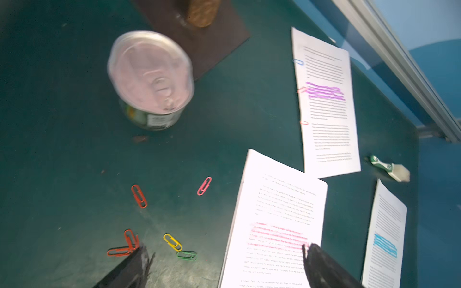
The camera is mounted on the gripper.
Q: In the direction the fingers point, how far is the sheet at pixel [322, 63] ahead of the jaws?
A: Close to 37 cm.
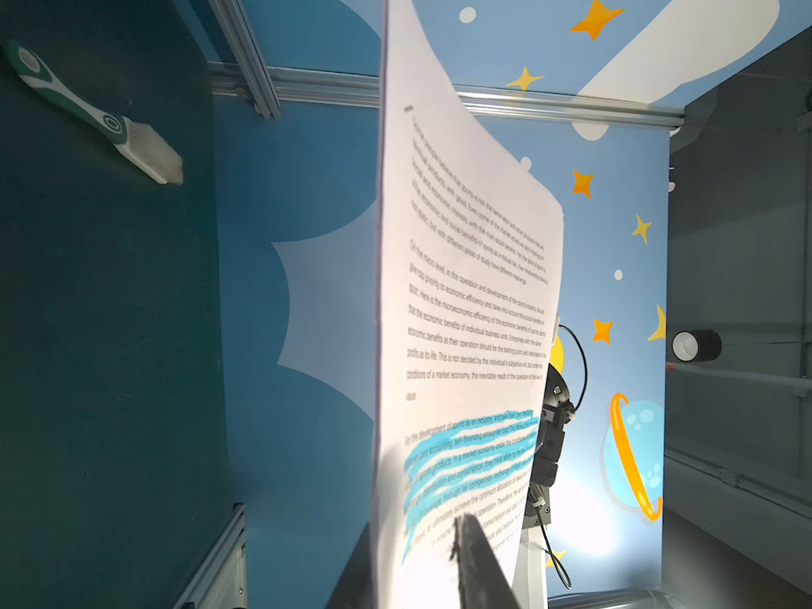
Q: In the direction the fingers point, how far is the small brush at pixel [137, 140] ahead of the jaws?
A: Close to 31 cm.
